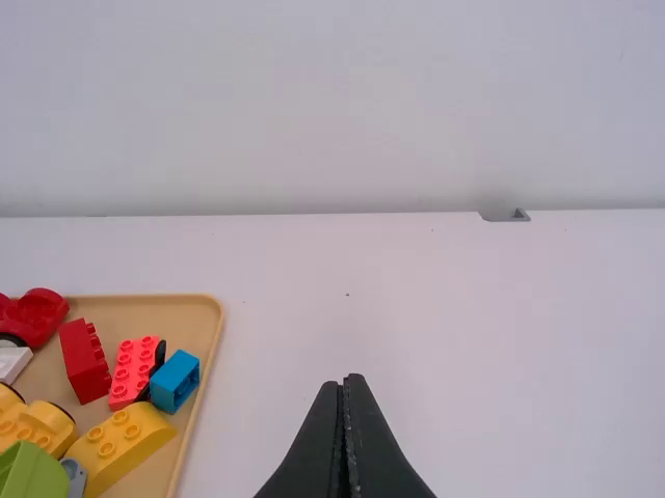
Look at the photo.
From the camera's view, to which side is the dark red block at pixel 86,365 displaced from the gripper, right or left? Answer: Left
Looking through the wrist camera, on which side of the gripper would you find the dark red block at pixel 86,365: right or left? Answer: Left
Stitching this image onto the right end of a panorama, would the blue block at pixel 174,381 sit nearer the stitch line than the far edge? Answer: Yes
